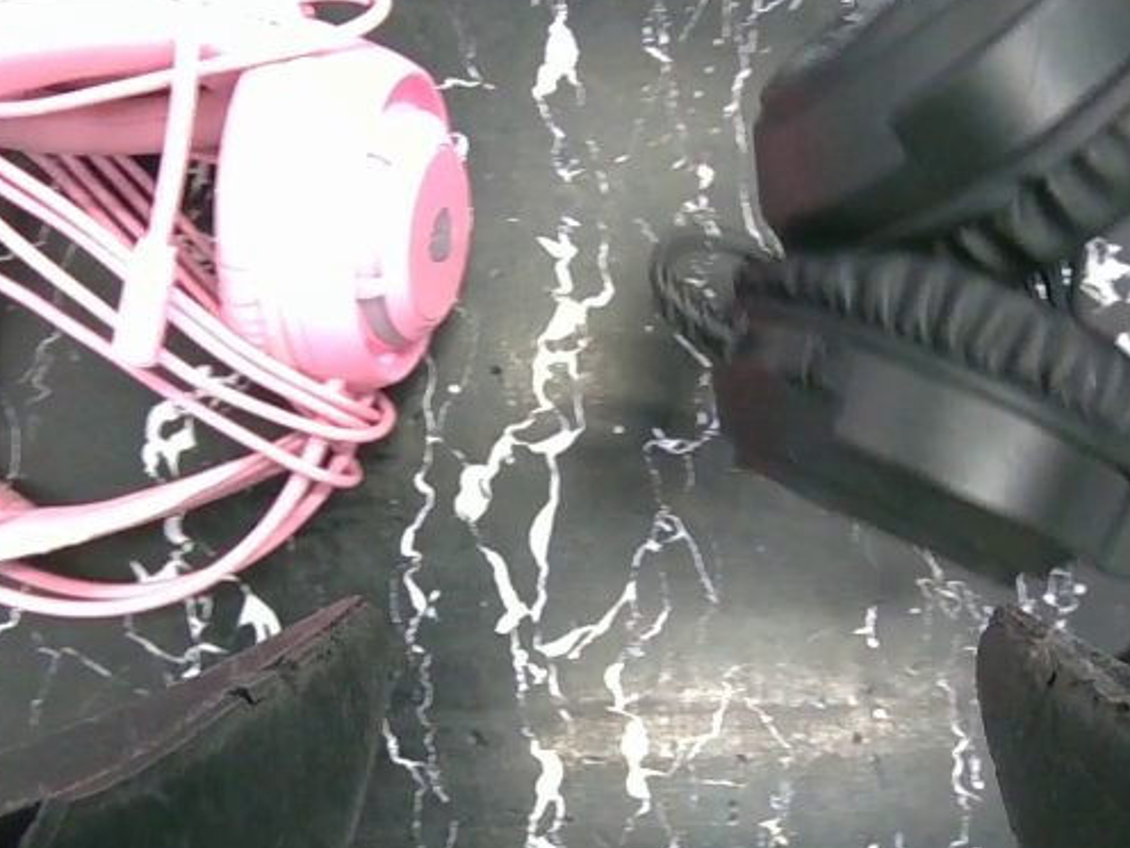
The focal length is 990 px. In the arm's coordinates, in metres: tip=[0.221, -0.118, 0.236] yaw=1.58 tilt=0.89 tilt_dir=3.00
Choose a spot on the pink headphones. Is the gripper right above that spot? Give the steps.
Pink headphones: pixel (46, 64)
Where the gripper would land: (576, 558)
Gap right in the picture ≈ -0.143 m
Gap up in the picture ≈ 0.129 m
Picture right, in the arm's axes = (cos(yaw), sin(yaw)) = (cos(1.58), sin(1.58)) = (-0.009, 1.000)
Picture up, in the arm's axes = (-sin(yaw), cos(yaw)) = (-1.000, -0.009)
Move = gap right × picture right + gap up × picture up = -0.143 × (-0.009, 1.000) + 0.129 × (-1.000, -0.009) = (-0.128, -0.144) m
New position = tip + move = (0.221, -0.118) + (-0.128, -0.144) = (0.093, -0.262) m
Distance to move = √((-0.128)² + (-0.144)²) = 0.193 m
Lined up (within 0.02 m)? 0.193 ≥ 0.02, so no
